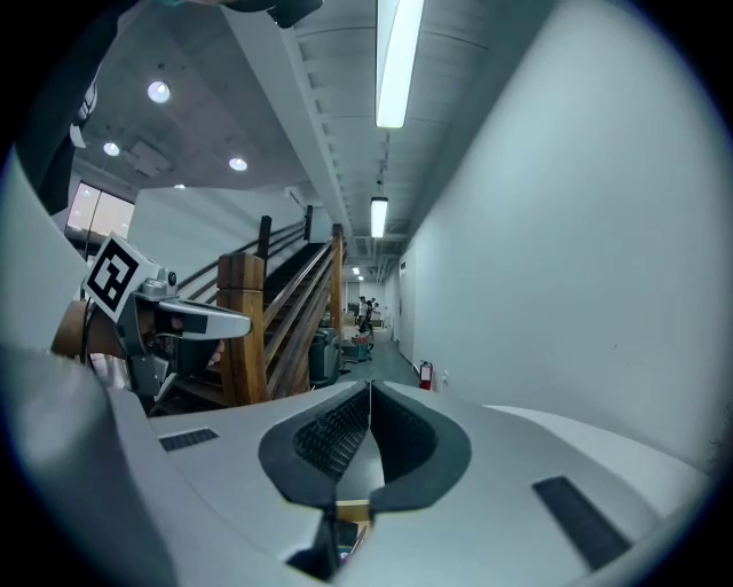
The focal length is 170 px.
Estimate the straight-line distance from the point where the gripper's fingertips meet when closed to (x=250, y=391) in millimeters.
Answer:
844

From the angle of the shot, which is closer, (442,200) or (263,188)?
(442,200)

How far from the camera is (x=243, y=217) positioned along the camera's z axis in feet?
7.773

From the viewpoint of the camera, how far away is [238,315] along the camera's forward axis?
17.1 cm

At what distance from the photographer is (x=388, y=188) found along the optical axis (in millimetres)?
2206

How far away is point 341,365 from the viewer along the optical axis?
2.856 m

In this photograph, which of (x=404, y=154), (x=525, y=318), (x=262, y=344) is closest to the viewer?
(x=525, y=318)

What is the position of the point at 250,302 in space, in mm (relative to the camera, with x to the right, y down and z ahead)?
(-544, 20, 689)

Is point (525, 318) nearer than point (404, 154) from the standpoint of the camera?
Yes

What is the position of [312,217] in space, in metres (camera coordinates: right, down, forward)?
(-1.934, -2.630, 5.225)

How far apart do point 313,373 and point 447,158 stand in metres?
2.743

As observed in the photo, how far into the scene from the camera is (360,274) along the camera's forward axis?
540.1cm

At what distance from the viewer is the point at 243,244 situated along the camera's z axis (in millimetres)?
2454

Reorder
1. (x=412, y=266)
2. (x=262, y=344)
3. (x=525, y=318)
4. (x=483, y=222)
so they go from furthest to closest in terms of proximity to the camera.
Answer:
(x=412, y=266) > (x=483, y=222) > (x=262, y=344) > (x=525, y=318)

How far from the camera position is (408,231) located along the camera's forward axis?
331.0cm

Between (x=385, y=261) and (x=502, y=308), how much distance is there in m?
4.270

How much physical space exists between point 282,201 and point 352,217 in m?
1.956

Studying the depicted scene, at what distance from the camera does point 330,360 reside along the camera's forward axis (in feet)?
7.210

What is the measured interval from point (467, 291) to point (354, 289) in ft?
15.023

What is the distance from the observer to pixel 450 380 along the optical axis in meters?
1.374

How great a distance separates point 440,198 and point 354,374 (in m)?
2.679

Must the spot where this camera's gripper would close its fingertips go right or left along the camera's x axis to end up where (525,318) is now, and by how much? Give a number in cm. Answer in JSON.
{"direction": "right", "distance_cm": 69.5}

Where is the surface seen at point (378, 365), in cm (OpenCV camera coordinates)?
(13.5, 125.1, 309.7)

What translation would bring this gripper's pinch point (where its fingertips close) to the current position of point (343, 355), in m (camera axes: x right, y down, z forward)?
(-0.533, 1.064, 3.101)

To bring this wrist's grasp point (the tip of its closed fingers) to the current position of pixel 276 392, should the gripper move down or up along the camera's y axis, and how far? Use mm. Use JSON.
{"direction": "down", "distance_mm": 693}

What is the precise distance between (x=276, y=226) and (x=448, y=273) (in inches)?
144.07
